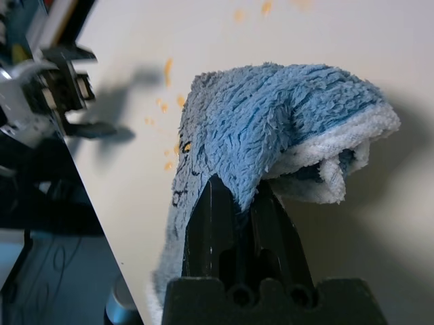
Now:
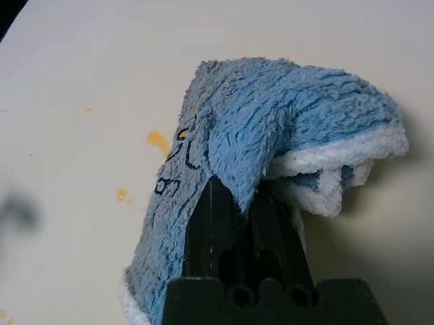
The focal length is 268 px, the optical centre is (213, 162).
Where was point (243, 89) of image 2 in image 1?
moved
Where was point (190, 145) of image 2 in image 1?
moved
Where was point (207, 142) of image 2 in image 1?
moved
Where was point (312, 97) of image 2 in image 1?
moved
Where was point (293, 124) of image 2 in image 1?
moved
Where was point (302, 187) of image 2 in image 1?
moved
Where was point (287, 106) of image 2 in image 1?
moved
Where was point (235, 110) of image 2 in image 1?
moved
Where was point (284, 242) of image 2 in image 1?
on the gripper
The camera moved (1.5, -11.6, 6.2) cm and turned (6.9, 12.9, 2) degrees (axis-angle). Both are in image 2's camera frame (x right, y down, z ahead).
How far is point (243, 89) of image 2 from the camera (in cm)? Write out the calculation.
Match in image 1: it moved, so can't triangulate
Depth ≈ 11.3 cm
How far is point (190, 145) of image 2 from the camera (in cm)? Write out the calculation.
Match in image 1: it moved, so can't triangulate
Depth ≈ 12.0 cm
